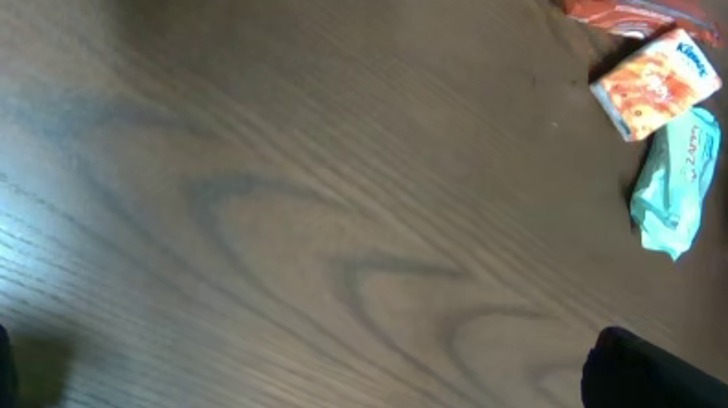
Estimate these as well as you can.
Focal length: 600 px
To reach the crinkled red packet near (627,8) in this image, which way should the mint-green pack near (675,177) go vertically?
a) down b) up
b
Is the mint-green pack near (675,177) less than 8 centimetres in width?
a) No b) Yes
b
